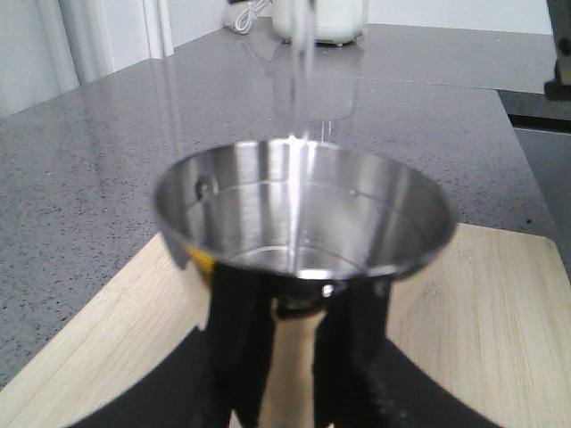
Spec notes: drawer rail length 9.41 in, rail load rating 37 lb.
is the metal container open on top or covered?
It's open on top, with no lid.
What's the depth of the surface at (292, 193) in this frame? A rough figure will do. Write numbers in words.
fourteen centimetres
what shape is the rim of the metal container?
The rim is round.
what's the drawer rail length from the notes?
9.41 in
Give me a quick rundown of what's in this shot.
A black gripper is at the bottom of the frame, with a shiny metal cup or bowl right in front of it. Below is a pale wooden board on a dark speckled countertop. There's a white object in the background at the top, plus some dark, blurry parts near the top right.
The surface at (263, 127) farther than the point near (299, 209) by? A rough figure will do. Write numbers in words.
forty-one centimetres
